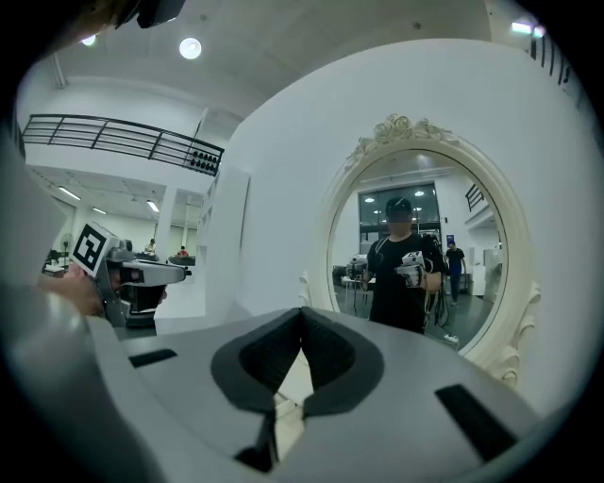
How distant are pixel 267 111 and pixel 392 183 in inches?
64.44

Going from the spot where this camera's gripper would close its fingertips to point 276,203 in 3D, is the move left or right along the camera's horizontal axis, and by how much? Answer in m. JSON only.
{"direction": "left", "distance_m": 0.128}

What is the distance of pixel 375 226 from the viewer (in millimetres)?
371

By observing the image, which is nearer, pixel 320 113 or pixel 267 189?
pixel 320 113

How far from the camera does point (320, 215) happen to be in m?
0.427

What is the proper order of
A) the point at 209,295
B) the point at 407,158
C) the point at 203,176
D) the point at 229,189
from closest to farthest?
the point at 407,158, the point at 209,295, the point at 229,189, the point at 203,176

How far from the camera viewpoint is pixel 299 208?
0.607 m

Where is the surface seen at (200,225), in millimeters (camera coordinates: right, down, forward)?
(-1120, -152, 1378)

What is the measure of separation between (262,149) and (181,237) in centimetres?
552.6

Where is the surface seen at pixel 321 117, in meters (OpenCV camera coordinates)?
(0.097, -0.616, 0.585)

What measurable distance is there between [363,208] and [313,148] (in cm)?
40.8

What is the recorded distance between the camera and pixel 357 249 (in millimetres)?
393

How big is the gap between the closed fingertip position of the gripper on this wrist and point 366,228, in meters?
0.346

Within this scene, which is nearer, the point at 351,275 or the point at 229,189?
the point at 351,275

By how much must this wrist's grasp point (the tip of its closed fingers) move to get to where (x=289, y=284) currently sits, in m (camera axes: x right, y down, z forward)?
(-0.048, 0.137, 0.481)

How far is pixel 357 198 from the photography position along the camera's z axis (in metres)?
0.395

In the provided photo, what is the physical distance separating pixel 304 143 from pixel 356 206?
48.7cm

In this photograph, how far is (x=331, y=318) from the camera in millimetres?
85

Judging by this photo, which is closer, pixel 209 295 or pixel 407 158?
pixel 407 158

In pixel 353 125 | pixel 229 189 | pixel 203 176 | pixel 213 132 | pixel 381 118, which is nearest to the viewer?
pixel 381 118

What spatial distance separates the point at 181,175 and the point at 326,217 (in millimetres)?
3293

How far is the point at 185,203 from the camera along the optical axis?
2954 mm

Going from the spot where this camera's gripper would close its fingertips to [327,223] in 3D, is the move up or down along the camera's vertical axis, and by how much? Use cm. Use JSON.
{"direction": "up", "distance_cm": 10.3}

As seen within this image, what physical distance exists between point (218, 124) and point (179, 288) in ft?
14.816

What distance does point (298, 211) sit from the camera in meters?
0.606

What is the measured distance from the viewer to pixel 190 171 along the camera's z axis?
232.4cm

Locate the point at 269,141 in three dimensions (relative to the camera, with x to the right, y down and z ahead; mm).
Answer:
(-257, -778, 978)
